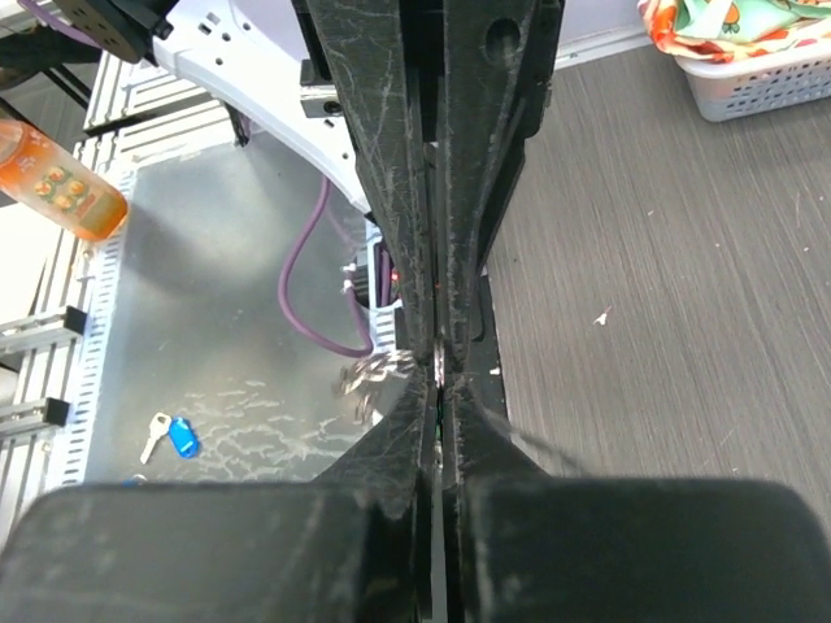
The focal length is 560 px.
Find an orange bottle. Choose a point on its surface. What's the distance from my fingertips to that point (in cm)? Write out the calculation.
Where the fingertips would meet: at (441, 386), depth ≈ 14.9 cm
Orange bottle: at (17, 158), depth ≈ 60.7 cm
Forward = object depth - fingertip depth = 60.7 - 14.9 = 45.8 cm
Right of the fingertips ≈ -47.3 cm
Down from the fingertips ≈ -19.3 cm
Straight-line distance = sqrt(forward^2 + right^2 + down^2) = sqrt(45.8^2 + (-47.3)^2 + (-19.3)^2) = 68.6 cm
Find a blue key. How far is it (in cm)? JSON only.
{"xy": [182, 435], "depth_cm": 58.2}
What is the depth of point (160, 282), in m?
0.684
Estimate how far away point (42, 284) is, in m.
0.741
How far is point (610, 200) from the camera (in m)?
0.569
